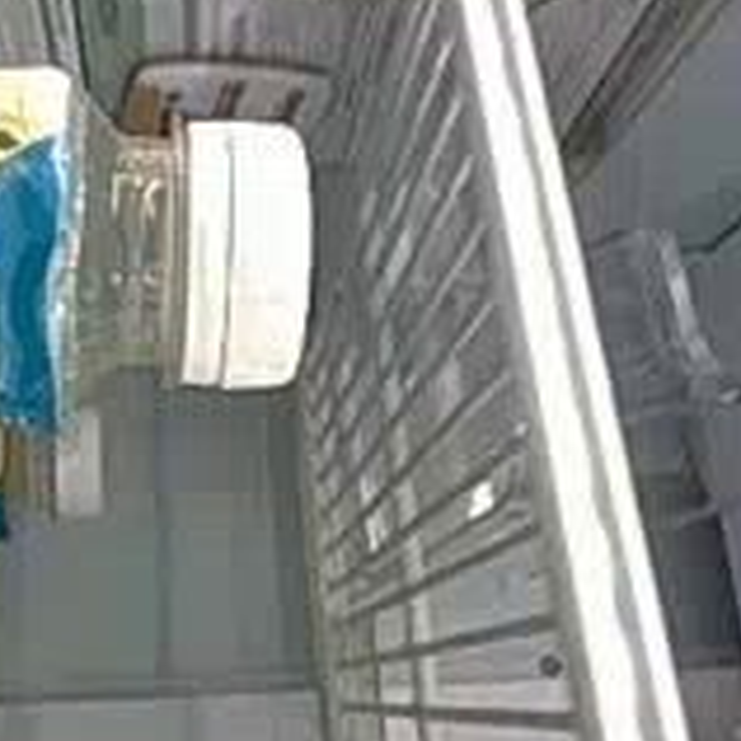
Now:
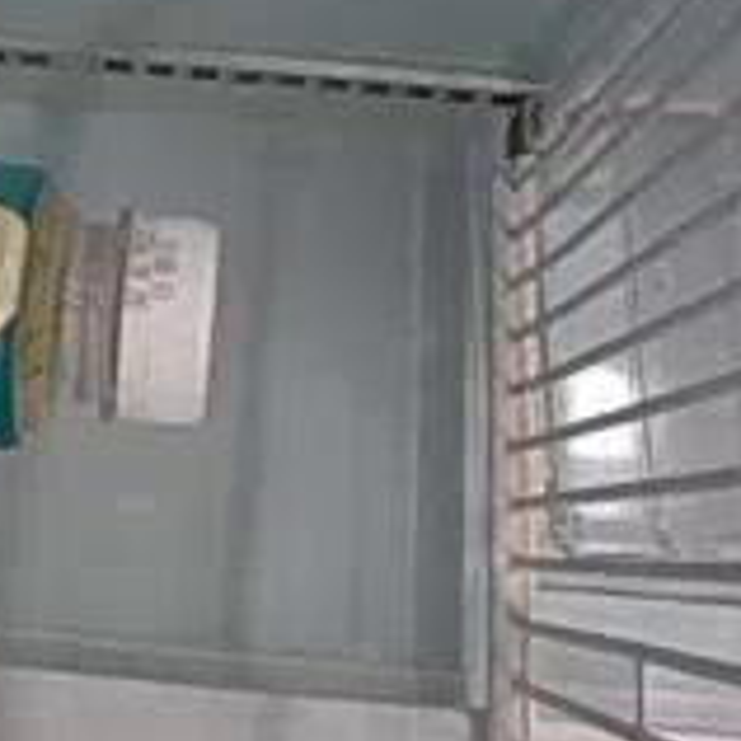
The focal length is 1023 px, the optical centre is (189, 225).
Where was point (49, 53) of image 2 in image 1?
hidden
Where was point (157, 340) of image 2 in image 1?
[73, 471]
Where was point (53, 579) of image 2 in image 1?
[41, 646]
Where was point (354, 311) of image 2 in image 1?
[220, 441]
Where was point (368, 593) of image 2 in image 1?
[249, 626]
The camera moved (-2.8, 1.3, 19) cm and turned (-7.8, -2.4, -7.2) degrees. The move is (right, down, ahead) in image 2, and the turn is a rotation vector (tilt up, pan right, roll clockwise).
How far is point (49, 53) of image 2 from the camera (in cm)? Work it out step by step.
In image 1: hidden, so can't triangulate
Depth by eye ≈ 33.2 cm
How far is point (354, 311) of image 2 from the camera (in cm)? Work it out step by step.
In image 1: (220, 441)
Lens distortion: small
Corrected for the turn = (220, 441) rotated by (7.8, 2.4, 7.2) degrees = (244, 304)
Shift in x = 244 - 354 = -110 px
Pixels from centre = 244 - 189 = 55 px
Depth = (focal length × move right - pixels from centre × move ahead) / shift = (1023 × (-2.8) - 55 × 19) / (-110) = (-2864.4 - 1045) / (-110) = -3909.4 / (-110) = 35.5 cm
